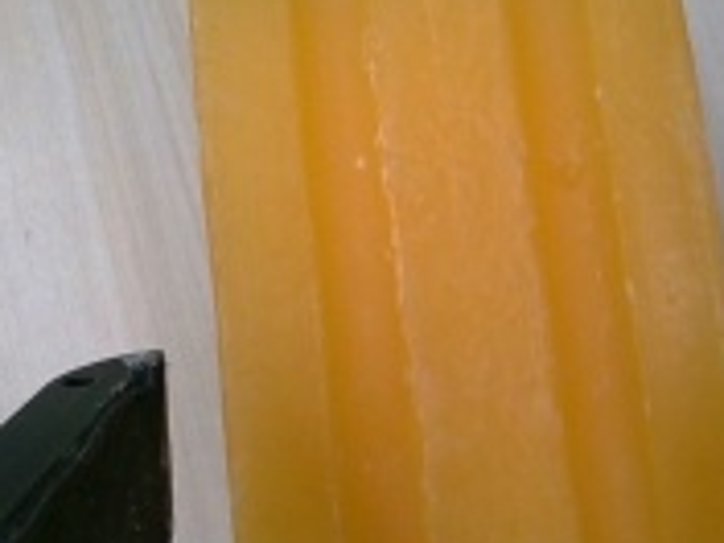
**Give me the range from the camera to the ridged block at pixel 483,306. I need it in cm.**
About 12.0 centimeters

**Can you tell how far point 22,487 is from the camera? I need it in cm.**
About 6.9 centimeters

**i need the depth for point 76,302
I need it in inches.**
About 8.2 inches

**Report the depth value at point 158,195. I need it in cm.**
About 21.2 centimeters

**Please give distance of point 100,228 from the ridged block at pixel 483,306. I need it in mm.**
About 120 millimeters

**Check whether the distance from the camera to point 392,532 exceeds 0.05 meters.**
Yes

